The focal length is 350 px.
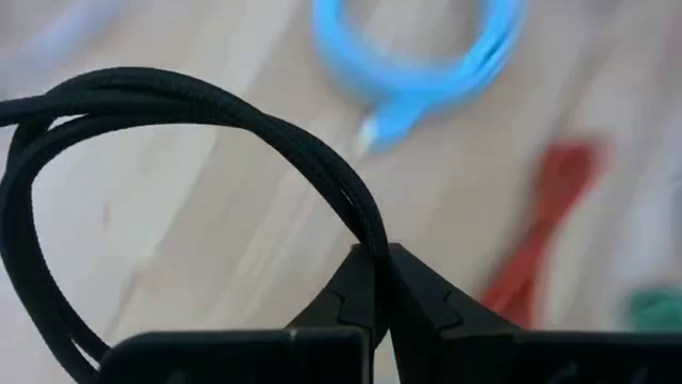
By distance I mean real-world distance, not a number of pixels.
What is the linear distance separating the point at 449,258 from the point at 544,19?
0.585 feet

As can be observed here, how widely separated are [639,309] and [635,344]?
0.234 meters

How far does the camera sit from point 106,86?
0.279 ft

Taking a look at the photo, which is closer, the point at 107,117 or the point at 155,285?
the point at 107,117

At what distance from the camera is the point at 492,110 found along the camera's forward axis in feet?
0.742

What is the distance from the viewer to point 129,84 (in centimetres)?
8.3

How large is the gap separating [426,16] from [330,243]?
16.6cm

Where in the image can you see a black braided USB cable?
(193, 101)

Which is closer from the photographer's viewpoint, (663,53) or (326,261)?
(326,261)

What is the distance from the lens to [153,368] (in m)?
0.037

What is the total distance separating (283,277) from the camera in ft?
0.683

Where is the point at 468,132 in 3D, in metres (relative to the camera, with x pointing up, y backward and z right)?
(0.041, -0.224, 0.081)

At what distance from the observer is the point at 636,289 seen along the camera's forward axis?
0.212m

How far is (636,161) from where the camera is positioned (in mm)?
224

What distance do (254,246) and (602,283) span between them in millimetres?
217

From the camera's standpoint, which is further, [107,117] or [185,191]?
[185,191]

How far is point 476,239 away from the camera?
21.4cm

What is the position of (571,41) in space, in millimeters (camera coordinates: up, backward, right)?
(106, -235, 157)
